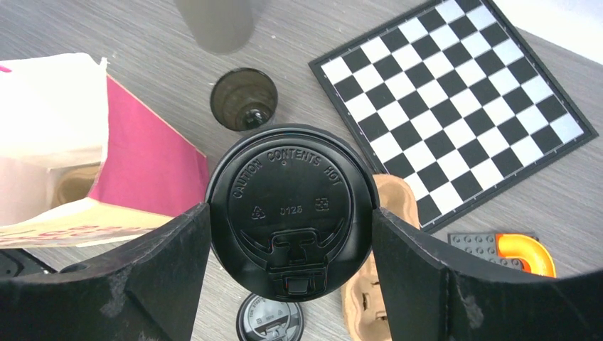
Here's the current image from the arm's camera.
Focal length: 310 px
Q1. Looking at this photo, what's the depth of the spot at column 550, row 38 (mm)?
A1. Somewhere near 506 mm.

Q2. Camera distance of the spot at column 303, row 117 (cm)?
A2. 49.0 cm from the camera.

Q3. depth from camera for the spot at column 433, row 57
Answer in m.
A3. It's roughly 0.481 m from the lens.

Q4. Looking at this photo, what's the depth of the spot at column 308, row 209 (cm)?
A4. It's roughly 14.2 cm from the lens.

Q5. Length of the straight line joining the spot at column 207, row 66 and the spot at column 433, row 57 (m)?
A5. About 0.365 m apart.

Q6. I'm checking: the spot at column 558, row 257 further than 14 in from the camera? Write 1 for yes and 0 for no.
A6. 1

